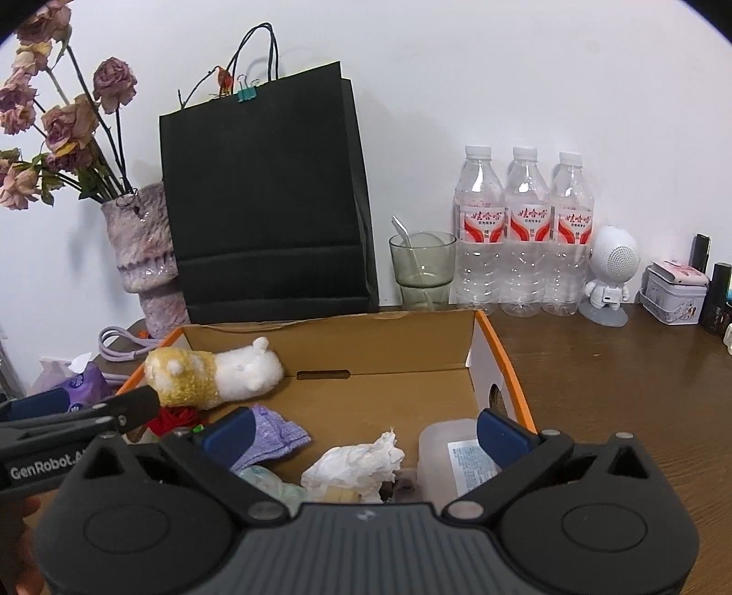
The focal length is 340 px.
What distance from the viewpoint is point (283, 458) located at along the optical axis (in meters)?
0.268

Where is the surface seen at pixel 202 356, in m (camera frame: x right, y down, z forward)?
(-0.156, 0.025, 0.297)

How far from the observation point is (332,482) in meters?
0.206

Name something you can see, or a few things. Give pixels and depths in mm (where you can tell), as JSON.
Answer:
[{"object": "box", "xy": [366, 343], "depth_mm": 336}, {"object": "crumpled tissue", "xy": [357, 462], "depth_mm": 218}, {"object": "white plastic case", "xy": [453, 457], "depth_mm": 176}, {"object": "glass", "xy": [423, 270]}, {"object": "tin", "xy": [675, 293]}]

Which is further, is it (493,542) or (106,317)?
(106,317)

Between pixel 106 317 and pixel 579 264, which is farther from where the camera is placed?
pixel 106 317

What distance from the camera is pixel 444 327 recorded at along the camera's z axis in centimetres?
32.3

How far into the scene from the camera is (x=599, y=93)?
29.9 cm

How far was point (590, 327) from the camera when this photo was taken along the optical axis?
1.294 ft

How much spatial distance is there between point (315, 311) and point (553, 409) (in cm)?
28.2

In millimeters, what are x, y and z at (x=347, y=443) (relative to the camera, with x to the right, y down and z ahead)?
(-17, 97, 280)

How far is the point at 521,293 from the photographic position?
426 mm

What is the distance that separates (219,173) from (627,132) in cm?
55.4

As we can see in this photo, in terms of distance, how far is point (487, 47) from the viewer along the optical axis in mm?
304

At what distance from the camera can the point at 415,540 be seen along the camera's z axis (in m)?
0.048

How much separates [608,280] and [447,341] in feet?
0.885

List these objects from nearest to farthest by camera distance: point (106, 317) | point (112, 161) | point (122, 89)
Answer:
1. point (122, 89)
2. point (112, 161)
3. point (106, 317)

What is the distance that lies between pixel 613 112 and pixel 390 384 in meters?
0.484
